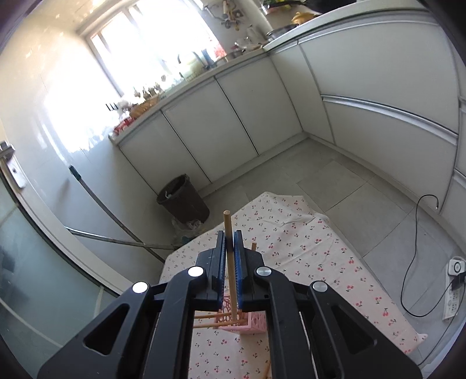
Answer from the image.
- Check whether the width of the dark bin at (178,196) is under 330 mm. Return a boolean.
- true
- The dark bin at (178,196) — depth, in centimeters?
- The camera is 102.4 cm from the dark bin at (178,196).
